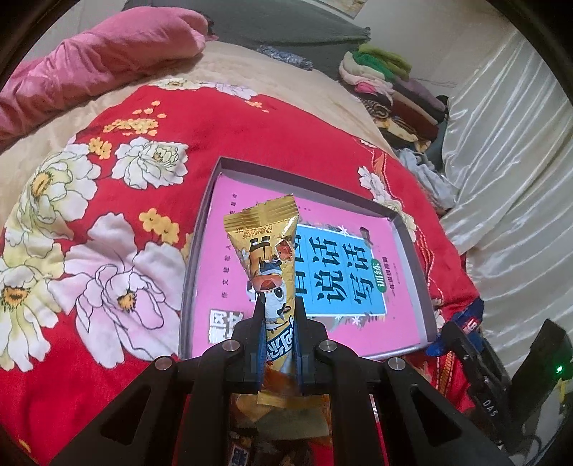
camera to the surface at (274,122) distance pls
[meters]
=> 0.415 m.
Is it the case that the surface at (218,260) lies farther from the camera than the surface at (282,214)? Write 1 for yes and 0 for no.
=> 1
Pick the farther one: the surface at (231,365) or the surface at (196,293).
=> The surface at (196,293).
